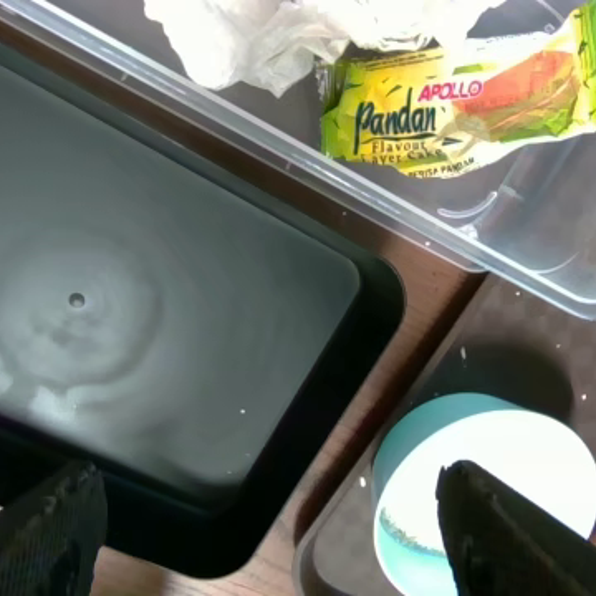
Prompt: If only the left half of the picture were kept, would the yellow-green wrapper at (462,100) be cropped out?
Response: Yes

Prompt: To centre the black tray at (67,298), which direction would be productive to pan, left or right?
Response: Left

